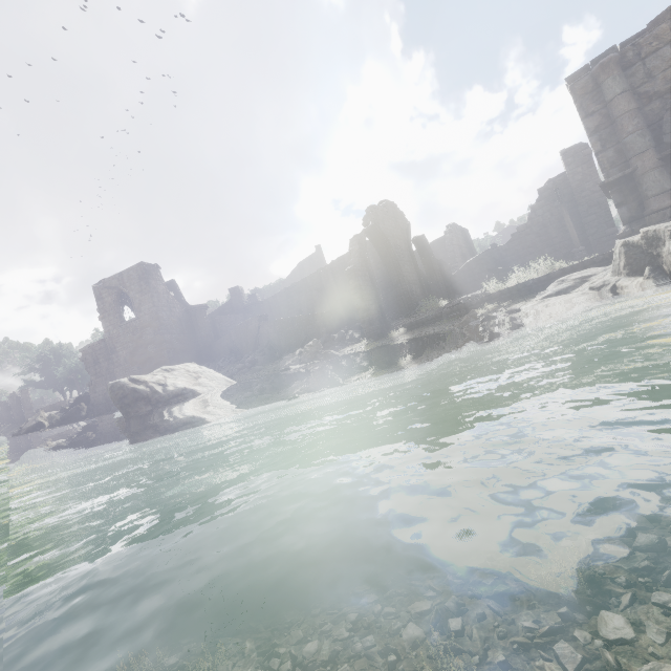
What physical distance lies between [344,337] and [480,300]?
7670 millimetres

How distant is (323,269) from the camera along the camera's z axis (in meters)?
31.7

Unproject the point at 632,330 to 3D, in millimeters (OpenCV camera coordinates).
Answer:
(3935, -62, 4441)

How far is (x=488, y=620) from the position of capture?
2.14m

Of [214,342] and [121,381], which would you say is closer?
[121,381]

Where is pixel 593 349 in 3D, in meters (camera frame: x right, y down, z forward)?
(3.95, 0.22, 5.12)

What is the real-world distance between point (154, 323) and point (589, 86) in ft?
98.5

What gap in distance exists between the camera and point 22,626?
381 cm

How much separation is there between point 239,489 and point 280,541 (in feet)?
9.51

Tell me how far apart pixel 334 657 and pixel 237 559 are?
2013 mm

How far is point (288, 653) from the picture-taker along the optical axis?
2.35 meters

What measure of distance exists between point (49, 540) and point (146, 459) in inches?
217

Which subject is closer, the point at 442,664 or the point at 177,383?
the point at 442,664

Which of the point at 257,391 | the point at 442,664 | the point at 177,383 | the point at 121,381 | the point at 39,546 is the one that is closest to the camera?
the point at 442,664

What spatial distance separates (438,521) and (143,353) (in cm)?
3088

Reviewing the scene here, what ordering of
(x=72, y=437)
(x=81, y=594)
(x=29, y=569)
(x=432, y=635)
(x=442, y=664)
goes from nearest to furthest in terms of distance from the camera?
(x=442, y=664) < (x=432, y=635) < (x=81, y=594) < (x=29, y=569) < (x=72, y=437)

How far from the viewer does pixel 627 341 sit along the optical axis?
4367mm

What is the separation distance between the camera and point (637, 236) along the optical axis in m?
7.10

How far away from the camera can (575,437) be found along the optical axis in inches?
157

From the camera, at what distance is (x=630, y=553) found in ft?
7.53

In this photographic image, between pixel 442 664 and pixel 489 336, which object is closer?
pixel 442 664

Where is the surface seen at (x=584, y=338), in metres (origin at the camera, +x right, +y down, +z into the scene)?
(3.90, 0.04, 5.25)

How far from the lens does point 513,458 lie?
3.94 m
